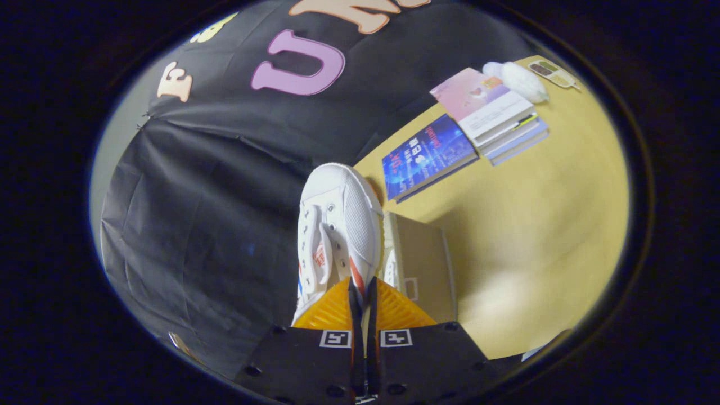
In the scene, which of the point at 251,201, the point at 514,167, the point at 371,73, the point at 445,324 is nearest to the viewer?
the point at 445,324

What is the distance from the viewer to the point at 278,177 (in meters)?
0.737

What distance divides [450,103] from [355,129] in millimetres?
454

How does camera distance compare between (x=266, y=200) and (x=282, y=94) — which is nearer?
(x=282, y=94)

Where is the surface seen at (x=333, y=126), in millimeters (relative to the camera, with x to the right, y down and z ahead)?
(-125, -389, 671)

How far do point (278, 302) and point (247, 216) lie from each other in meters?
0.397

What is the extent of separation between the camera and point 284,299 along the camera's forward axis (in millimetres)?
582

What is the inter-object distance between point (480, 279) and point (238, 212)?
79.3cm

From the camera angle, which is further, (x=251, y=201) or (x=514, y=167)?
(x=251, y=201)

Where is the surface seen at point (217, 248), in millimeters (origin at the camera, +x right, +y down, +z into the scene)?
(-551, 167, 520)

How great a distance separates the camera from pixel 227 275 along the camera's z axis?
504 mm

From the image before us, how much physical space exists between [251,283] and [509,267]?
2.526ft

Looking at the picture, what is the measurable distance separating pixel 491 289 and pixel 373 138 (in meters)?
0.741

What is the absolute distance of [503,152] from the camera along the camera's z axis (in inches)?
10.44

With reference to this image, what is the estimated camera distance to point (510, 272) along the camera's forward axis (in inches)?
9.09

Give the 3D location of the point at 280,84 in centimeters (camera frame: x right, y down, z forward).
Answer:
(-29.5, -50.9, 45.4)

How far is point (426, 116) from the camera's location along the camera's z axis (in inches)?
19.08

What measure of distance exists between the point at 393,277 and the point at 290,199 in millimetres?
656

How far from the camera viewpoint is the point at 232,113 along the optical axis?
1.717 ft

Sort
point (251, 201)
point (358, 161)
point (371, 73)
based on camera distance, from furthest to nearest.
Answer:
point (358, 161), point (251, 201), point (371, 73)

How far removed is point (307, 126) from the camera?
2.184 ft

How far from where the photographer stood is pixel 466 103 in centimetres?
27.8

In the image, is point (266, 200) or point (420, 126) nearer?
point (420, 126)
